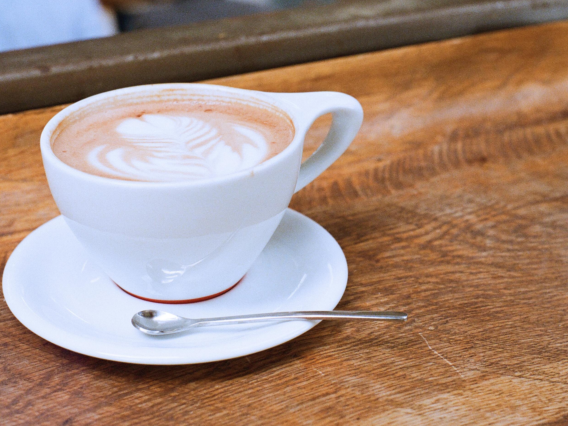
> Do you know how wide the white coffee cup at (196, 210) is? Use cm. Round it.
9
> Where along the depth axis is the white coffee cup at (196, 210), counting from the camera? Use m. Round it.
0.40
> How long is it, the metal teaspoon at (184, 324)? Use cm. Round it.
11
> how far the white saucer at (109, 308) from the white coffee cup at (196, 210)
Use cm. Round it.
7
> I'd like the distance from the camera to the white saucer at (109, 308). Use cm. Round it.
44
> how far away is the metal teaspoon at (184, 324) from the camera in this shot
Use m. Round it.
0.42
